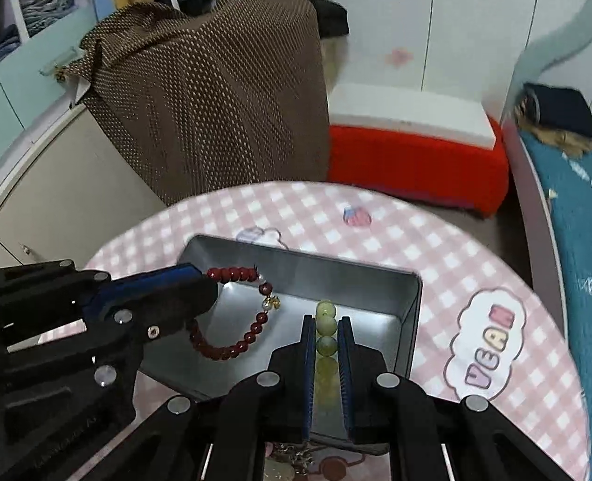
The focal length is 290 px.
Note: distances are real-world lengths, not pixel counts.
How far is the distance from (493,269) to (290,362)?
0.647 feet

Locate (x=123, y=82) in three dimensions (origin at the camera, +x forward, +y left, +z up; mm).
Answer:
(529, 429, 383)

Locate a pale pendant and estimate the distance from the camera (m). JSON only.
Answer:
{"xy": [278, 471], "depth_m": 0.137}

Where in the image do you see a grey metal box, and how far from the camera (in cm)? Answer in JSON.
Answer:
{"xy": [371, 290], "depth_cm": 16.7}

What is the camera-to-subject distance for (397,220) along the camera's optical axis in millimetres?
242

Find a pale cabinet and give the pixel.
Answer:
(59, 182)

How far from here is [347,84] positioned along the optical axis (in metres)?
1.088

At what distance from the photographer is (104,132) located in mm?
670

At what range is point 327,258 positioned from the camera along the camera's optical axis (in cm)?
15.4

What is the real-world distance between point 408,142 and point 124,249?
892 millimetres

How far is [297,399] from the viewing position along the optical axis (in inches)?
2.84

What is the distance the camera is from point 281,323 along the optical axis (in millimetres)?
202

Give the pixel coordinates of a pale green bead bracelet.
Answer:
(326,336)

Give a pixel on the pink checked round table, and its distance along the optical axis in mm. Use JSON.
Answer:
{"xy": [464, 248], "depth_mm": 213}

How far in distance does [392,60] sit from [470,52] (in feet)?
1.063

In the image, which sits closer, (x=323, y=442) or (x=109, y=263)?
(x=323, y=442)

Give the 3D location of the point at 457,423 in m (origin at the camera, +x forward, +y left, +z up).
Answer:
(0.058, -0.043, -0.050)

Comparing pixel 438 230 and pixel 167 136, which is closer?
pixel 438 230

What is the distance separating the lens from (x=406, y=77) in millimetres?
990

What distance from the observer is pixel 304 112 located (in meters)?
0.780

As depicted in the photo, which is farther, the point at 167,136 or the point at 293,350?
the point at 167,136

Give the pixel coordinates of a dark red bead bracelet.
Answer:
(233, 350)

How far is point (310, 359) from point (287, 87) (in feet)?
2.361
